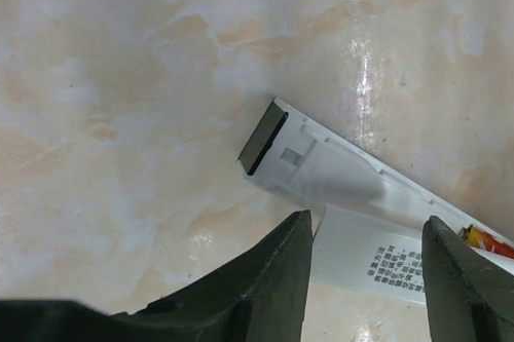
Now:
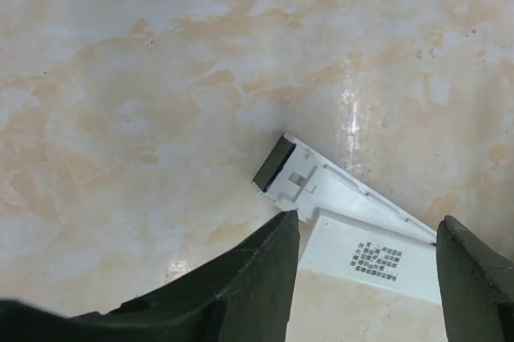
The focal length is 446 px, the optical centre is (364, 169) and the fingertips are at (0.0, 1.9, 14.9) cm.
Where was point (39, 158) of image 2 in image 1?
out of view
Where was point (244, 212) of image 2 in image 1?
[229, 196]
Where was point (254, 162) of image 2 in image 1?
[239, 135]
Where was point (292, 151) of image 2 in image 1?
[283, 122]
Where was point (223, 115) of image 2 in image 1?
[196, 75]
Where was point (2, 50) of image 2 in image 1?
out of view
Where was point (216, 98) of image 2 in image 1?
[185, 54]
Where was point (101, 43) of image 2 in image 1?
out of view
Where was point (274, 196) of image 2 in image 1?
[264, 179]
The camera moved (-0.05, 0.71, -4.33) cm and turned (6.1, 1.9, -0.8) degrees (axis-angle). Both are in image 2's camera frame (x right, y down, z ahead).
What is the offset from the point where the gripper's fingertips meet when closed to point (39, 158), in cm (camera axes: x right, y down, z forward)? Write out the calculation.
Same point in image 1: out of view, so can't triangulate
Depth by eye ≈ 17.3 cm
Right of the camera ≈ -12.8 cm
Down from the camera ≈ -0.4 cm
Offset = (right, down, depth) - fingertips = (-12.8, -0.4, 17.3) - (0.0, 1.9, 14.9) = (-12.8, -2.3, 2.4) cm
If I closed now, would that point be between the fingertips? no
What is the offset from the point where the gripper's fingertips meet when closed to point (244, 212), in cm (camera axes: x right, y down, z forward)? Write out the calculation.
Same point in image 1: (229, 196)
Lens distortion: small
Corrected for the turn = (229, 196) rotated by (-6.1, -1.9, 0.8) degrees = (210, 243)
Disparity in x = 210 - 244 = -34 px
Pixels from centre = 210 - 364 = -154 px
Depth = (focal length * move right - pixels from centre * move ahead) / disparity = (446 * (-0.05) - (-154) * (-4.33)) / (-34) = (-22.3 - 666.82) / (-34) = -689.12 / (-34) = 20.3 cm
Right of the camera = (x - centre x) * depth / focal length = (244 - 364) * 20.3 / 446 = -5.5 cm
Down from the camera = (y - centre y) * depth / focal length = (212 - 169) * 20.3 / 446 = 2.0 cm
Offset = (right, down, depth) - fingertips = (-5.5, 2.0, 20.3) - (0.0, 1.9, 14.9) = (-5.5, 0.1, 5.4) cm
If I closed now, would that point be between the fingertips? no
